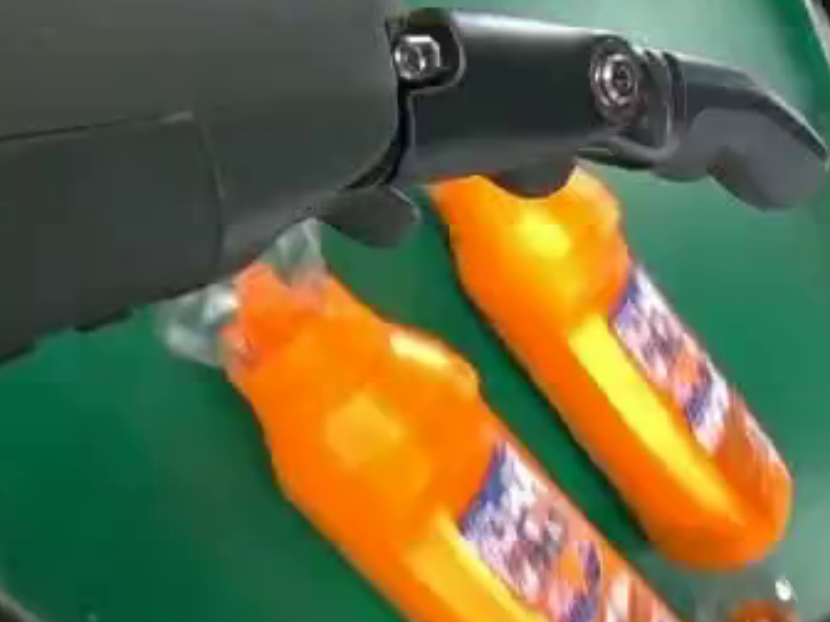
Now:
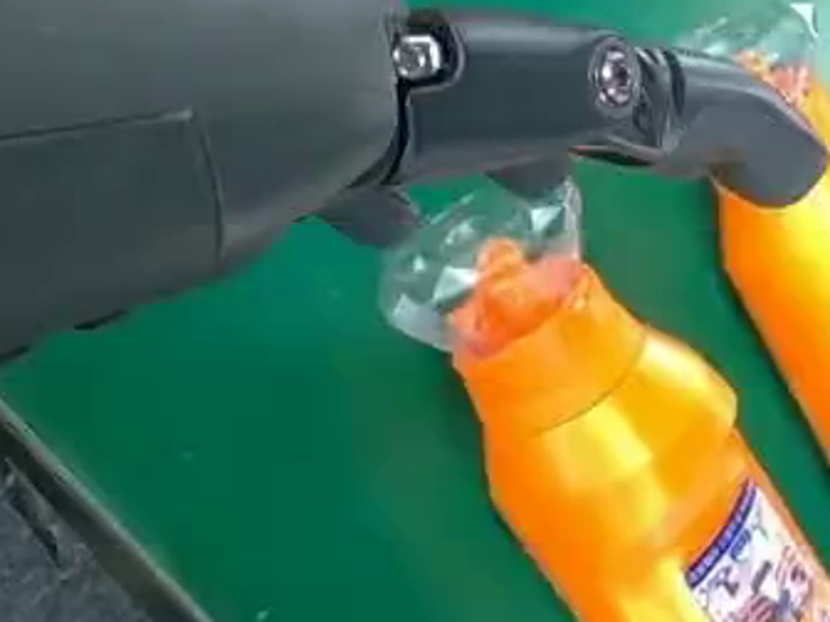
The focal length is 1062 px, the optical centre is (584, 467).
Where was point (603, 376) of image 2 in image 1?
[359, 367]
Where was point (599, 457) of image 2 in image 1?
[367, 437]
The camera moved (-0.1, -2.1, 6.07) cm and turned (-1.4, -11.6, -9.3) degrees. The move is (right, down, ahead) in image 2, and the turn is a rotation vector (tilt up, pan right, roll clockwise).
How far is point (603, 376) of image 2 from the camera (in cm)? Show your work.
Match in image 1: (359, 367)
Lens distortion: small
With the camera's turn undone = (359, 367) rotated by (1.4, 11.6, 9.3) degrees = (597, 326)
Shift in y = 326 − 376 = -50 px
Pixels from centre = 326 − 467 = -141 px
Depth = (focal length × move down − pixels from centre × move ahead) ÷ shift = (1062 × (-2.1) − (-141) × 6.07) ÷ (-50) = (-2230.2 − (-855.87)) ÷ (-50) = -1374.33 ÷ (-50) = 27.5 cm
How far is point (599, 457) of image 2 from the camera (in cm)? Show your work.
Match in image 1: (367, 437)
Lens distortion: small
With the camera's turn undone = (367, 437) rotated by (1.4, 11.6, 9.3) degrees = (594, 395)
Shift in y = 395 − 457 = -62 px
Pixels from centre = 395 − 467 = -72 px
Depth = (focal length × move down − pixels from centre × move ahead) ÷ shift = (1062 × (-2.1) − (-72) × 6.07) ÷ (-62) = (-2230.2 − (-437.04)) ÷ (-62) = -1793.16 ÷ (-62) = 28.9 cm
